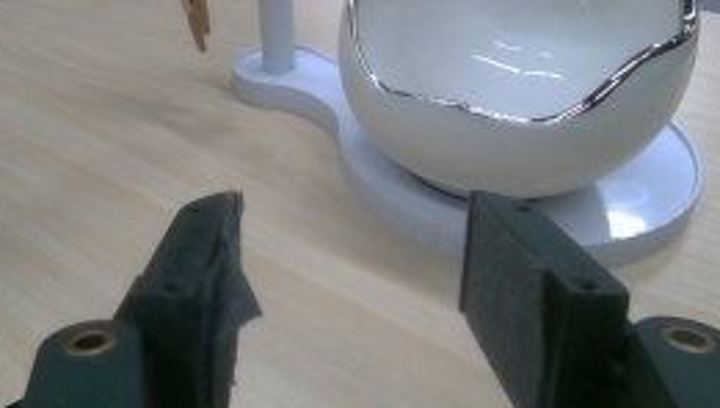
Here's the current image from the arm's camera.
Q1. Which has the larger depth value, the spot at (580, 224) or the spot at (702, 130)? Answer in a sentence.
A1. Checking the spot at (580, 224) against the spot at (702, 130), the farther from the camera turns out to be the spot at (702, 130).

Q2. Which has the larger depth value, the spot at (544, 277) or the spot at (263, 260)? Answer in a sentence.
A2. Checking the spot at (544, 277) against the spot at (263, 260), the farther from the camera turns out to be the spot at (263, 260).

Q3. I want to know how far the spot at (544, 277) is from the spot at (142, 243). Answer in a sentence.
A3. The distance from the spot at (544, 277) to the spot at (142, 243) is 8.1 inches.

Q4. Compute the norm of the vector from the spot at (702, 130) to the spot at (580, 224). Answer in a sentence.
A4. Going straight from the spot at (702, 130) to the spot at (580, 224) covers 5.1 inches.

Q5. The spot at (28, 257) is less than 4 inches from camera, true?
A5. No

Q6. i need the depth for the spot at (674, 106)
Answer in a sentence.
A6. The spot at (674, 106) lies at roughly 8.6 inches from the camera.

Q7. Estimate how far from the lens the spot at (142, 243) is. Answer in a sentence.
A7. From where the picture was taken, the spot at (142, 243) is about 9.7 inches away.

